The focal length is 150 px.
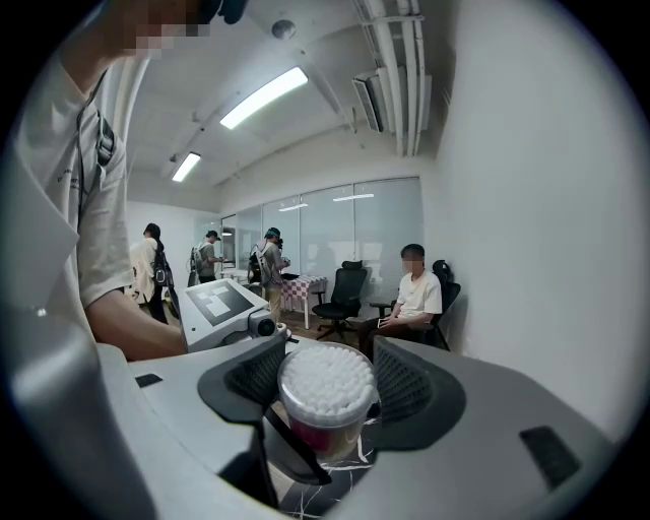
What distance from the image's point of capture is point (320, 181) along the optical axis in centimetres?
290.8

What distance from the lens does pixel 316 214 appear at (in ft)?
9.858

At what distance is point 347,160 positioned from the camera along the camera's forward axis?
103.62 inches

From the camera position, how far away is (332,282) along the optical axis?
9.591 feet

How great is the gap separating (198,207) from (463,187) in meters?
6.447

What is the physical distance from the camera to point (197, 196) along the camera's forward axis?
3963mm

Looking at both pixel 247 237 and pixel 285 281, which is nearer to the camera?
pixel 285 281

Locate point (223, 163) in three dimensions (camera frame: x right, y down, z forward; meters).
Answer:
(-2.739, -2.614, 3.203)

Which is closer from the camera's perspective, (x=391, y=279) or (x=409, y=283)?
(x=409, y=283)

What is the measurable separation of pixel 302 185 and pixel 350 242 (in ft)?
5.455

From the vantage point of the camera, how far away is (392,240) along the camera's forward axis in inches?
94.88

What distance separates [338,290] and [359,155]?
251.0 cm

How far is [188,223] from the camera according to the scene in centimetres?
385.2

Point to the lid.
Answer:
(327,375)

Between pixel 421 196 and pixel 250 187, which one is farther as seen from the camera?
pixel 250 187

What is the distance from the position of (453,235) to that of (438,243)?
0.511 meters

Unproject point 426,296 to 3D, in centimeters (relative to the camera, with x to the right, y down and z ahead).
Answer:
(84.3, 29.5, 117.1)

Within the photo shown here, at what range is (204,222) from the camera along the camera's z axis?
4.310 meters
